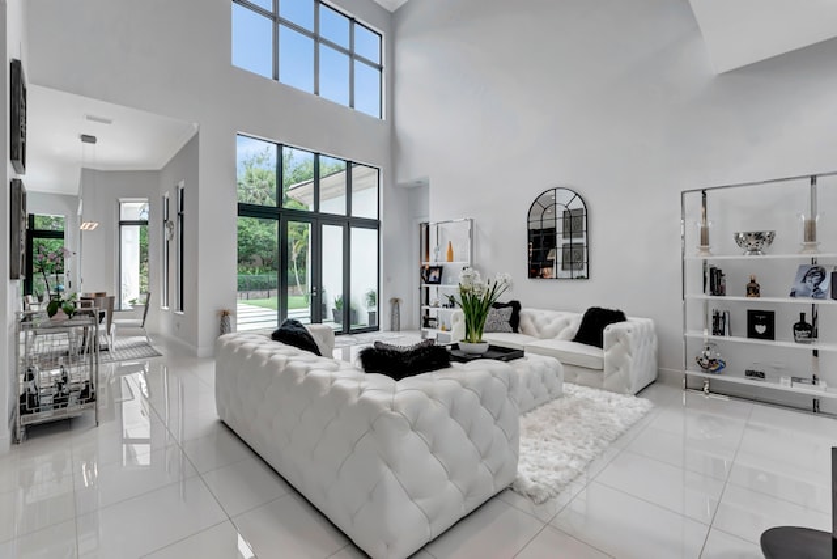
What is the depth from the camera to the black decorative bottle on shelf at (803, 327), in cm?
358.0
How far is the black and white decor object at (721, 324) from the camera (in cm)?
404.3
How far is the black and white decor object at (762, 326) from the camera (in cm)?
380.5
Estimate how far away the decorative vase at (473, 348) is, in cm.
340.4
